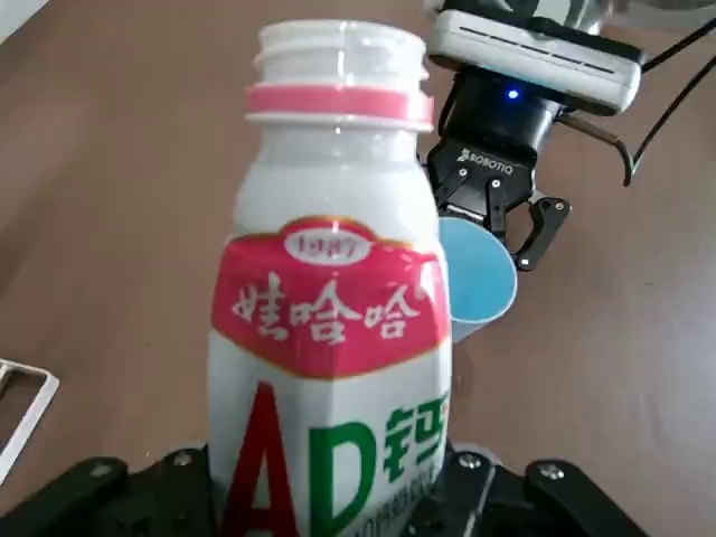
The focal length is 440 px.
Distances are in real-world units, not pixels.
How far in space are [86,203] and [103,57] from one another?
17.1 centimetres

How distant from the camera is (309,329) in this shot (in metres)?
0.073

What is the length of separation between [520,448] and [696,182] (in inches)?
17.08

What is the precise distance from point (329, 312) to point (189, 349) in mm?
246

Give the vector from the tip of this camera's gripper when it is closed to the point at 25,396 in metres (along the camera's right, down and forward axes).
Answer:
(-0.188, 0.021, 0.096)

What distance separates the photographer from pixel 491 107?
291 mm

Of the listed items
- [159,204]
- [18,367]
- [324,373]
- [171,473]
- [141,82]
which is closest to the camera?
[324,373]

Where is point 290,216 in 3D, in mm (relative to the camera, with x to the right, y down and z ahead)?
(-12, -10, 76)

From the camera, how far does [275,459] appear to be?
81 mm

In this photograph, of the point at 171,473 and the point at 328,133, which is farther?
the point at 171,473

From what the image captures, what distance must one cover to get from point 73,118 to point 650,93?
707 mm

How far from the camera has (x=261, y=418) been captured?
0.263ft

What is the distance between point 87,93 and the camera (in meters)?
0.377

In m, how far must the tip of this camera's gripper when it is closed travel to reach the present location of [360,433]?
0.079

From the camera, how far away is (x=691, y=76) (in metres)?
0.663

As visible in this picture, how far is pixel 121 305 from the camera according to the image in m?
0.293

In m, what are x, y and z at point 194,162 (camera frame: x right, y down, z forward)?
(-0.140, -0.095, 0.366)

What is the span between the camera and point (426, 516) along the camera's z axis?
7.8cm

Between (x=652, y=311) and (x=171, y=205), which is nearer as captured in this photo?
(x=171, y=205)

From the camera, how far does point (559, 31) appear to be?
9.22 inches

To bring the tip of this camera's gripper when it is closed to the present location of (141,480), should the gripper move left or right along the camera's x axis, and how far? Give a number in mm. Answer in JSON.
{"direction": "left", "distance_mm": 41}

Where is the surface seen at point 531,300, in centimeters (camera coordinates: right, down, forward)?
(15.0, 2.2, 37.7)

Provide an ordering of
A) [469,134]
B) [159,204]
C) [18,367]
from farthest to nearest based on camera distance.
[159,204] → [469,134] → [18,367]

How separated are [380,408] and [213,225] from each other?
29.2 cm

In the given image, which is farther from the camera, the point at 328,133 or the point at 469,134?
the point at 469,134

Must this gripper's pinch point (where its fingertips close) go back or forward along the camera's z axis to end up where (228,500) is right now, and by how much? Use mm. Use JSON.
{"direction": "back", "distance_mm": 65}
